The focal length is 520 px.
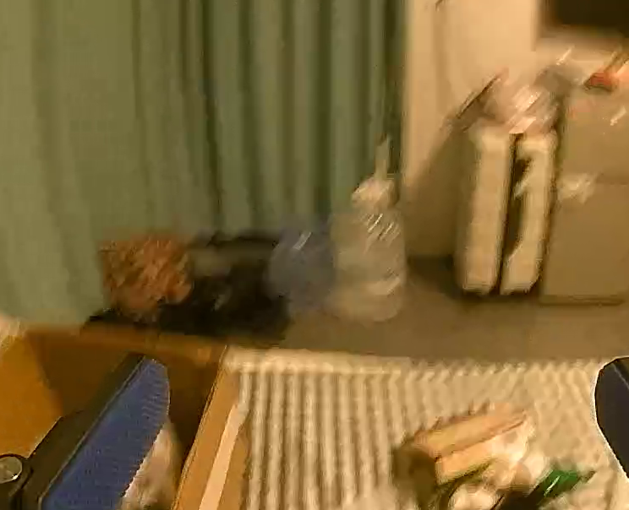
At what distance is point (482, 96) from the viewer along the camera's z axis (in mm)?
1848

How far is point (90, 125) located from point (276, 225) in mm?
1029

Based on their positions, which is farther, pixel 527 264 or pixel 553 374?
pixel 527 264

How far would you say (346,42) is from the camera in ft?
6.327

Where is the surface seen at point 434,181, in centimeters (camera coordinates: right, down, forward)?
(48.9, -30.0, 206.8)

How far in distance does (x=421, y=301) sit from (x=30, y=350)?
156.8 cm

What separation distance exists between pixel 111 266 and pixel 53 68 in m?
0.711

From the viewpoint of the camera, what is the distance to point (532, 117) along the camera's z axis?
62.03 inches

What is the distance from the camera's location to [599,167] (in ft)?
5.101

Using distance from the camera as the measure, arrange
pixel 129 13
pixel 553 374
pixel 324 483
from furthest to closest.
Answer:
pixel 129 13 > pixel 553 374 > pixel 324 483

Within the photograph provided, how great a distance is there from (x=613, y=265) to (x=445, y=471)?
1.623 m

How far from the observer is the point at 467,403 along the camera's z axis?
0.544 meters

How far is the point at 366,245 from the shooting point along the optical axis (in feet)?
5.378

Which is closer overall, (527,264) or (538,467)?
(538,467)

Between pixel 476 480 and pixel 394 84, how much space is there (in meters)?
1.760

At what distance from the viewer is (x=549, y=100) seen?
62.65 inches

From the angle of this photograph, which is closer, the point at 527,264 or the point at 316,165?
the point at 527,264

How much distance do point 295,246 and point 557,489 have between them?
147.5 centimetres

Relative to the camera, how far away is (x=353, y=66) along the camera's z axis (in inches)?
77.56

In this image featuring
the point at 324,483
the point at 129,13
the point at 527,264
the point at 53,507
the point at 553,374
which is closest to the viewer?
the point at 53,507

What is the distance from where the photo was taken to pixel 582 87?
1530mm

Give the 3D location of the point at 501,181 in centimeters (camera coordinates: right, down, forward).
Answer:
(61.0, -23.6, 161.2)

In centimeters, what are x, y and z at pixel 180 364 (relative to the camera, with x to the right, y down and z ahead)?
(-11.6, 9.4, 43.0)
